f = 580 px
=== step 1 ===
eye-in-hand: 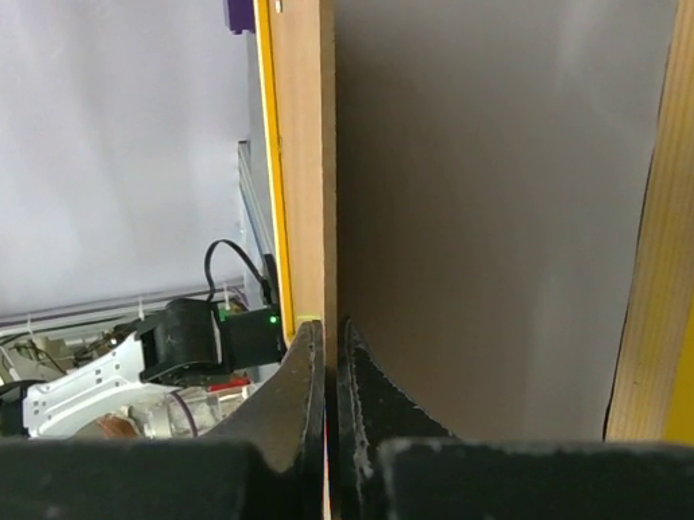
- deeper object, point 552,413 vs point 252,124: point 252,124
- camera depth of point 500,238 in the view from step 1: 195 mm
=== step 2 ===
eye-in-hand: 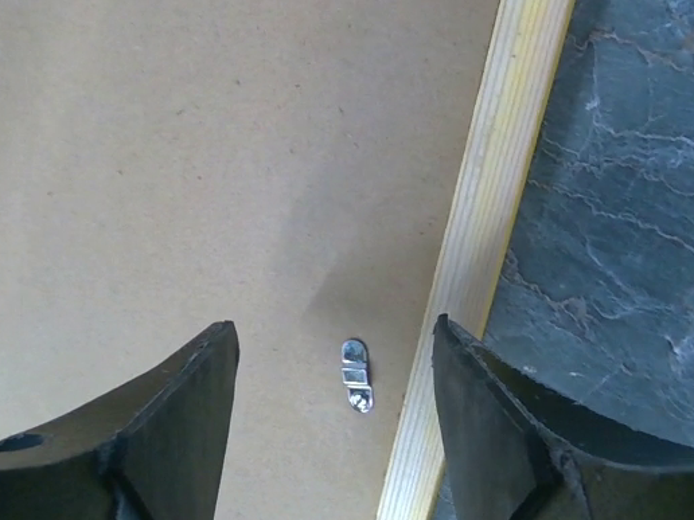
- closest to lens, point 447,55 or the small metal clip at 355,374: point 447,55
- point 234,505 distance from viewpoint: 215 mm
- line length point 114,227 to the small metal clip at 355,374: 98 mm
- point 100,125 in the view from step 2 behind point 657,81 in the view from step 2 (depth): 53 mm
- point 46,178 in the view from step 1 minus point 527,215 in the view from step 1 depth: 585 mm
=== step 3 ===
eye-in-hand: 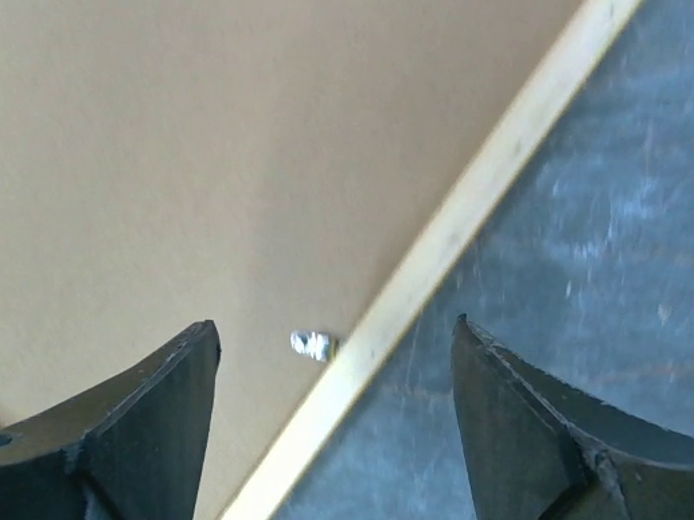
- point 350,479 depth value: 226 mm
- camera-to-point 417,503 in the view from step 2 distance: 176 mm
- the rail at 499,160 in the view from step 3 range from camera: 218 mm
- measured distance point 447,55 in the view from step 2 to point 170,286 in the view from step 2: 118 mm
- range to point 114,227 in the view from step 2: 201 mm
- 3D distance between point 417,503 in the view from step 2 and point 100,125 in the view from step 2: 159 mm
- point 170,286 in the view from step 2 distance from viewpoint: 199 mm
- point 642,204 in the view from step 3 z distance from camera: 208 mm
